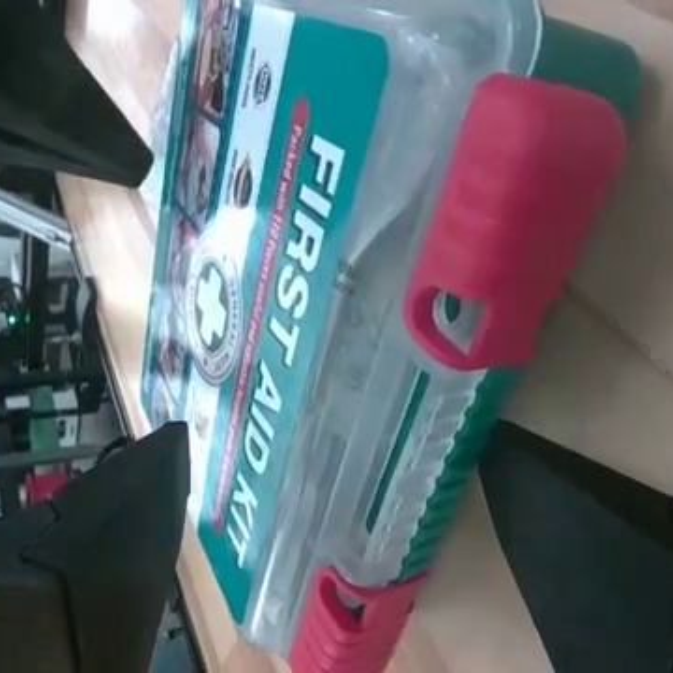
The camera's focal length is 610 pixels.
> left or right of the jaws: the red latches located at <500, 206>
For the red latches located at <500, 206>, it's right.
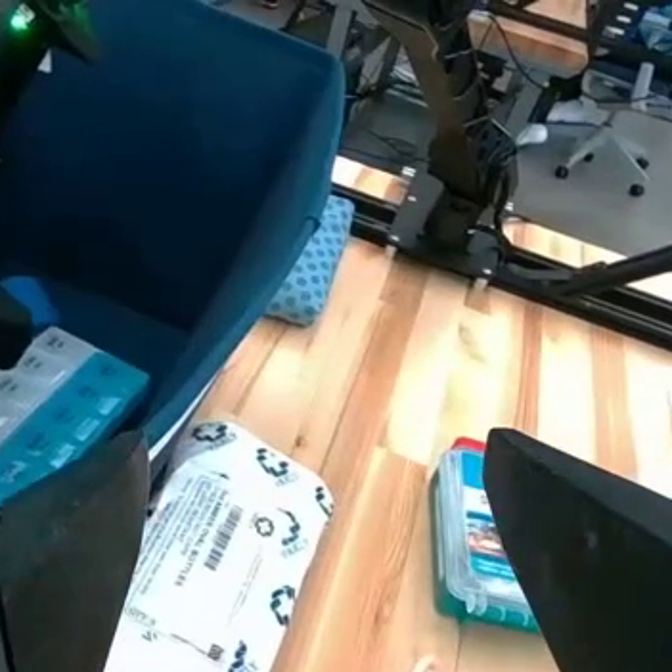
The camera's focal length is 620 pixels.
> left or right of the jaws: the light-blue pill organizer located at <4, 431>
For the light-blue pill organizer located at <4, 431>, it's left.
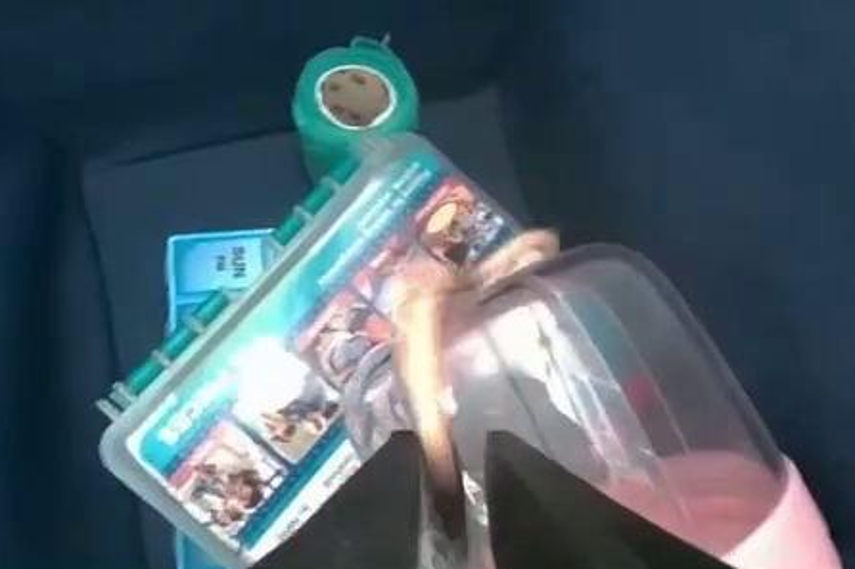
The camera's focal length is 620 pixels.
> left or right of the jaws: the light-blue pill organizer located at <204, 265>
For the light-blue pill organizer located at <204, 265>, it's left.
